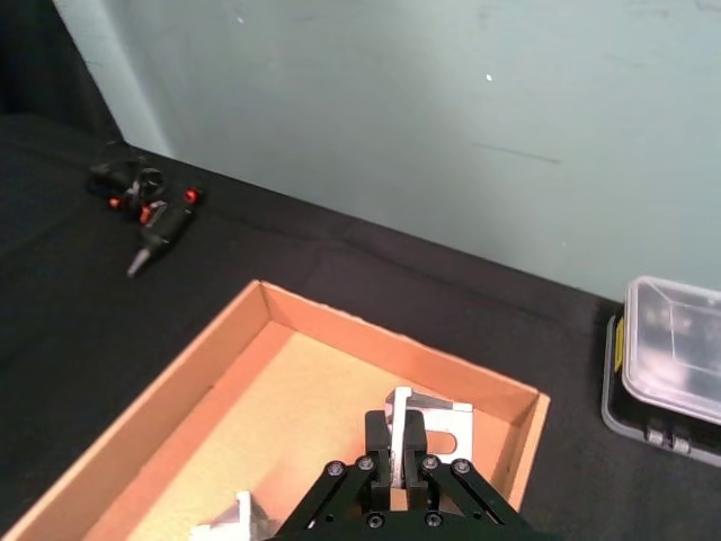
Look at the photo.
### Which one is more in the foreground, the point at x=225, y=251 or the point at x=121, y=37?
the point at x=225, y=251

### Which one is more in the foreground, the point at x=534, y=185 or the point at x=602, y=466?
the point at x=602, y=466

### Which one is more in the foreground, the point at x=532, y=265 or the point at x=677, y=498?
the point at x=677, y=498

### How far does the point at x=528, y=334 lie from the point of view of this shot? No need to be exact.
~320 millimetres

